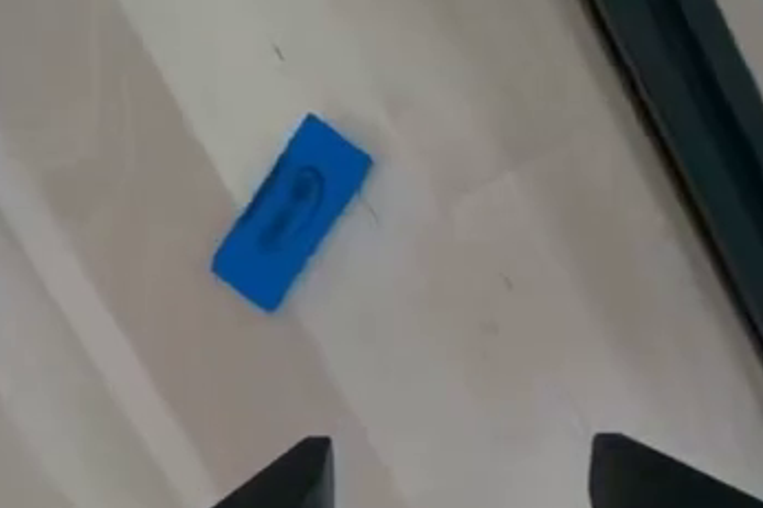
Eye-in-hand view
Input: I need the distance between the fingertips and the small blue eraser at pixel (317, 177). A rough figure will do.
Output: About 0.10 m.
